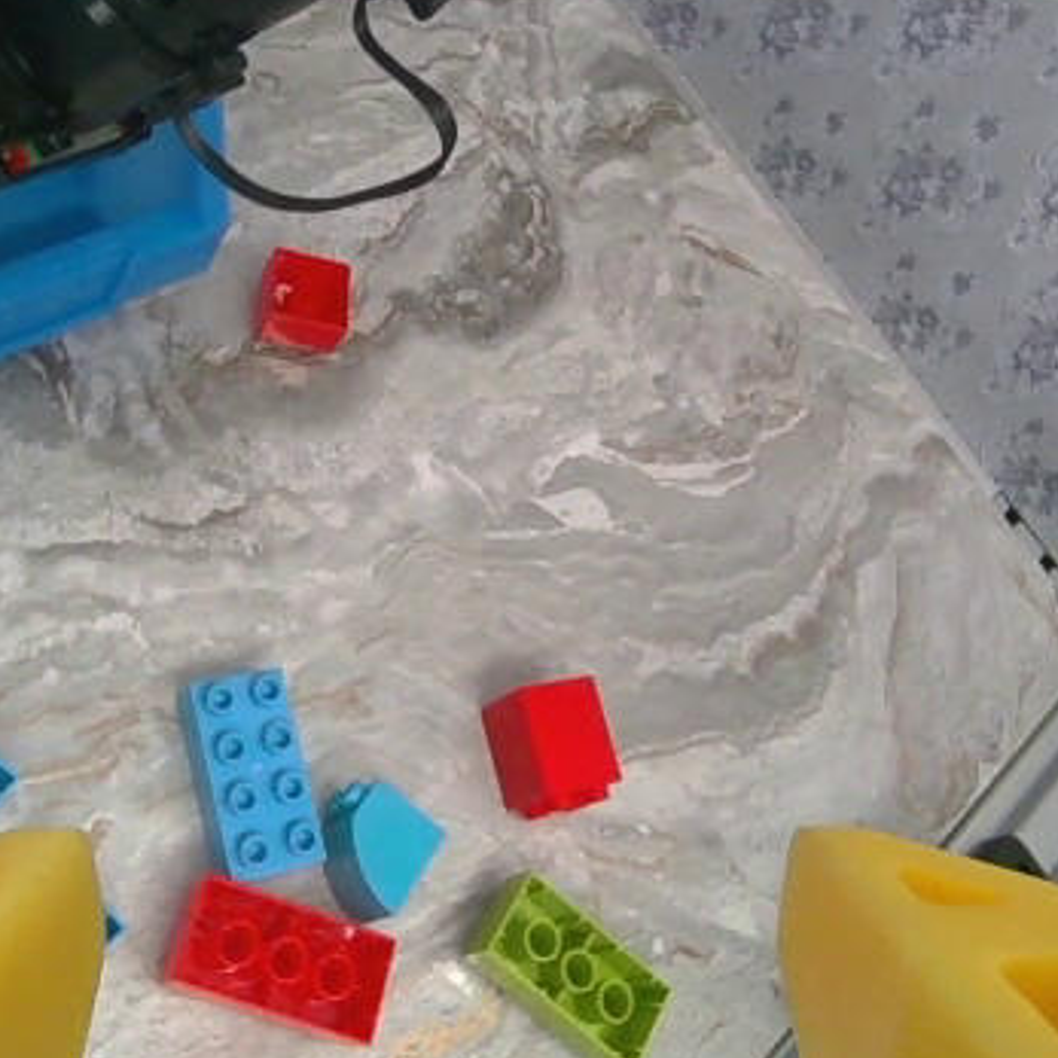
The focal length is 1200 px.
[INFO] object width the longer lime brick seen at column 541, row 946: 36 millimetres
[INFO] the longer lime brick seen at column 541, row 946 tip-to-tip length: 68 millimetres
